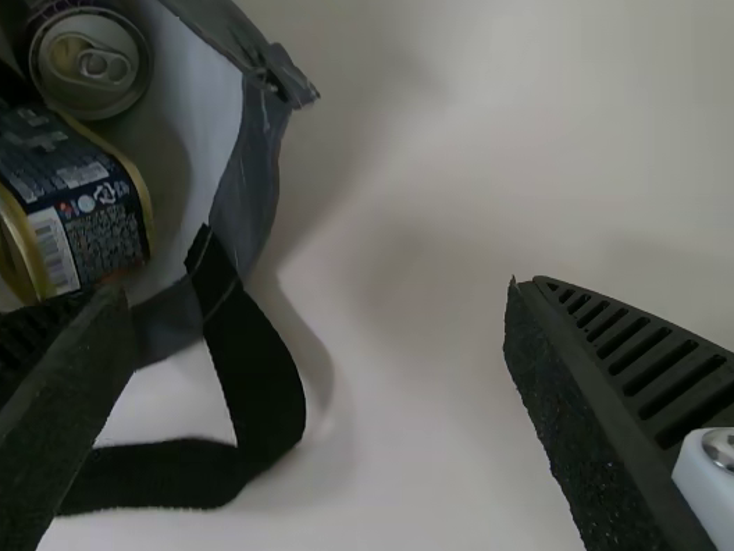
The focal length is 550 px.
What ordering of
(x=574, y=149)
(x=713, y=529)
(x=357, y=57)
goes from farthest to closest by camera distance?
(x=357, y=57) → (x=574, y=149) → (x=713, y=529)

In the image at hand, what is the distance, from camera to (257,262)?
0.215m

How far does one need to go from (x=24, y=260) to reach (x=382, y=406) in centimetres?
13.3

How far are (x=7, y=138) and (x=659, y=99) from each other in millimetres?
238

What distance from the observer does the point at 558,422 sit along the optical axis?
0.298ft

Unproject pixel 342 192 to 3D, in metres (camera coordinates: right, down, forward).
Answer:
(-0.010, -0.032, 0.211)

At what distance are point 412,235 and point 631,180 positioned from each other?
74mm

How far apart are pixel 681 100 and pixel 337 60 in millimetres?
134

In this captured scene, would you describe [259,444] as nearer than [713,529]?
No

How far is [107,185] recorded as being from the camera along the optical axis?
0.198m

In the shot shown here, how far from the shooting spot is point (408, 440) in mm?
174

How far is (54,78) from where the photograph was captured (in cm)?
23.7

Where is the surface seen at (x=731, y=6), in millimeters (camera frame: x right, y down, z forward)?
(122, -90, 180)

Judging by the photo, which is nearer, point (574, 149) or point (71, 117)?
point (574, 149)

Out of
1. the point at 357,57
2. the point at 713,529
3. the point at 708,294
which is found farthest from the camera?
the point at 357,57

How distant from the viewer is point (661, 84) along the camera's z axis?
180 mm

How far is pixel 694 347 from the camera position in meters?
0.086

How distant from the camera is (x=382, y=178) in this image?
20.7 centimetres

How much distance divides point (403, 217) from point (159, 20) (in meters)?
0.146

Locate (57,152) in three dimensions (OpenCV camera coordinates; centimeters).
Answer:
(-11.7, -4.7, 20.2)

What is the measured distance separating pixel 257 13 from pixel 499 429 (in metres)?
0.220

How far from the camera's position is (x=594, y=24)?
0.196m

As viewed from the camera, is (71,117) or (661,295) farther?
(71,117)
